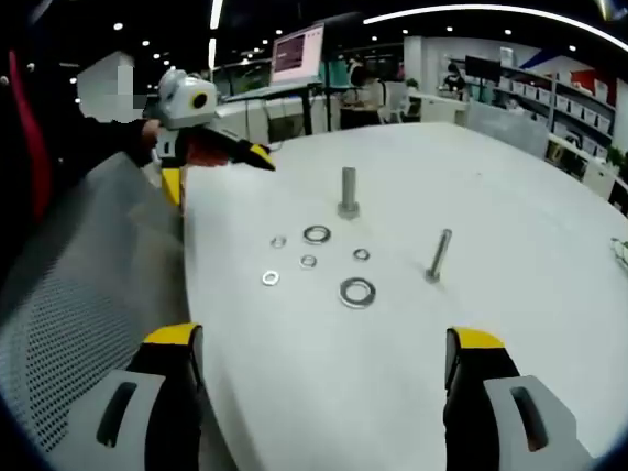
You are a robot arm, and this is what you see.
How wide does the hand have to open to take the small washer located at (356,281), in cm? Roughly 3.4 centimetres.
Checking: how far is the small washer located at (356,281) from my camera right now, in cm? It's about 22.5 centimetres away.
